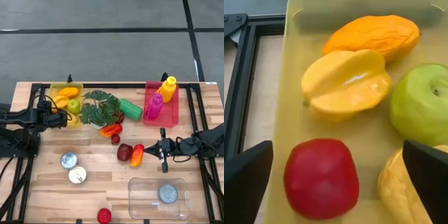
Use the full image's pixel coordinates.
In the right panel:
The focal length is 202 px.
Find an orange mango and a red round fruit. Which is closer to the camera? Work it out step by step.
Orange mango: at (374, 34), depth ≈ 22.3 cm
Red round fruit: at (321, 177), depth ≈ 15.5 cm
Depths: 15.5 < 22.3
Answer: red round fruit
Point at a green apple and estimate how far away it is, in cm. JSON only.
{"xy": [431, 102], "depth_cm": 16.6}
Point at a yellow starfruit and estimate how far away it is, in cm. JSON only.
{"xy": [346, 84], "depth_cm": 20.0}
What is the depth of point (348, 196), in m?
0.156
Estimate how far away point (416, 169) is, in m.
0.094
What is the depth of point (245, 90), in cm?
24.5
